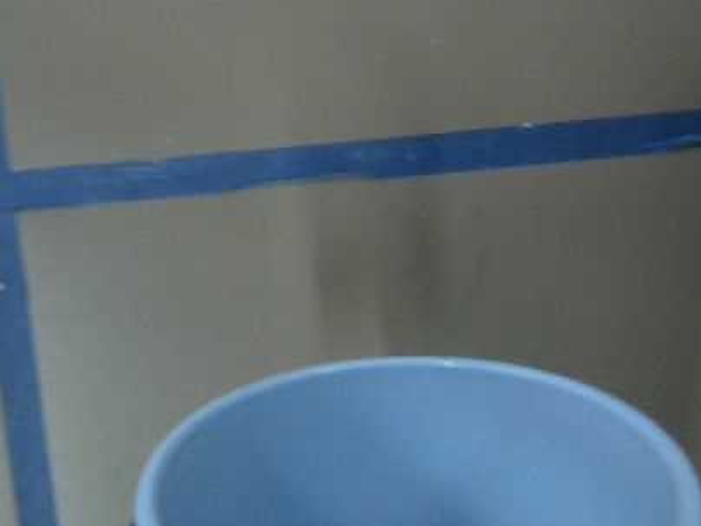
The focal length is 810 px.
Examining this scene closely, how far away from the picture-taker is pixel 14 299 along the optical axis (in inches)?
7.80

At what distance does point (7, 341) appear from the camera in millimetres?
200

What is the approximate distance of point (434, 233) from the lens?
0.657 ft

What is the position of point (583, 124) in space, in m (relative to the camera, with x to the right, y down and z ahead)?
(0.057, -0.034, 0.198)

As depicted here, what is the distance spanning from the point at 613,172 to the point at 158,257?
0.375 ft

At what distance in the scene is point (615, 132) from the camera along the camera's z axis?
19.8cm

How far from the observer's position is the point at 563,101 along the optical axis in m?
0.197

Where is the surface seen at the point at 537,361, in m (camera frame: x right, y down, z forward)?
(0.047, 0.025, 0.207)

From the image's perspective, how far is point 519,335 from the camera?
205 millimetres

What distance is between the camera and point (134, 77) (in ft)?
0.628

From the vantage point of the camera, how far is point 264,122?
0.194m

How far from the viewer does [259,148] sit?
195 mm

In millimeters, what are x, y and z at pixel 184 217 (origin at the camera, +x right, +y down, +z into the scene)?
(-41, -11, 197)

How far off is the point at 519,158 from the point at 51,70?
0.380 feet

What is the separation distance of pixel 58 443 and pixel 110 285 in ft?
0.140

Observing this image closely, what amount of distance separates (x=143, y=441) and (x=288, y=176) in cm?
7.7

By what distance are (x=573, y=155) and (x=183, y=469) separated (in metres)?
0.118
